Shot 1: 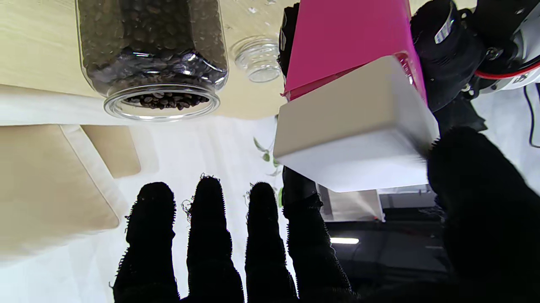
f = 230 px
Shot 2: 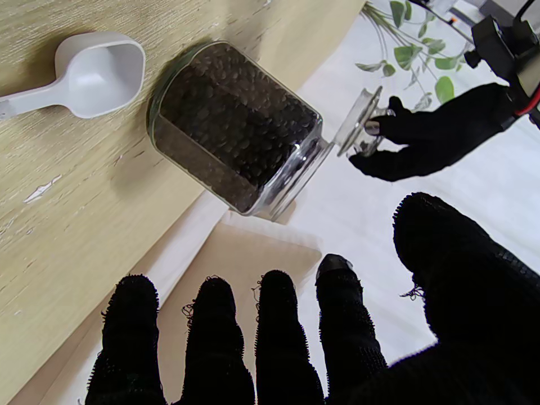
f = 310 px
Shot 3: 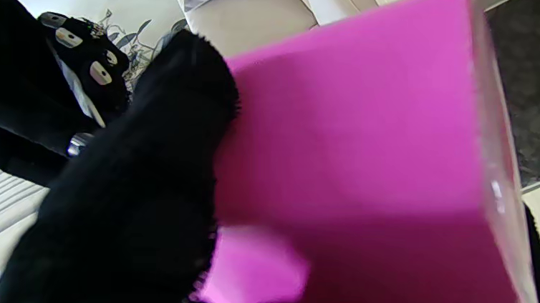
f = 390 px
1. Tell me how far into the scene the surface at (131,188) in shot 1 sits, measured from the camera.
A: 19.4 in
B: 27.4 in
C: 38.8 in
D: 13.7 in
A
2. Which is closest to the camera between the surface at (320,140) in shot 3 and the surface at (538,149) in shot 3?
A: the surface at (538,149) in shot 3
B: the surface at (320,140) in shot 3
B
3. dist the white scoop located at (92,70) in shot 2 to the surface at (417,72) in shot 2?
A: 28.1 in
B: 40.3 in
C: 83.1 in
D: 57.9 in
B
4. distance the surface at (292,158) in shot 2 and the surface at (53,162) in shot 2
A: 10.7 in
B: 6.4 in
B
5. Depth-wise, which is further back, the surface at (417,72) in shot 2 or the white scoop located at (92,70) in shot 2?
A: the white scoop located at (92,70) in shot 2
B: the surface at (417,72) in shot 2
B
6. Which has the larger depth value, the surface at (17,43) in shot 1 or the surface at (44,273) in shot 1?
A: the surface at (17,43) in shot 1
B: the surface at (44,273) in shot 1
B
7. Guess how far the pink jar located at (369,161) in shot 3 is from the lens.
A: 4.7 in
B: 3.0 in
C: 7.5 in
B
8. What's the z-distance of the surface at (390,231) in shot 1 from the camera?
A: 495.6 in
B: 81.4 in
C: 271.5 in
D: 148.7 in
D
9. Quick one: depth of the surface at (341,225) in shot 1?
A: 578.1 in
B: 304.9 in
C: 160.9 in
C
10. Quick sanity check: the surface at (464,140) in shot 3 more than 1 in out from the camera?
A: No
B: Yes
B
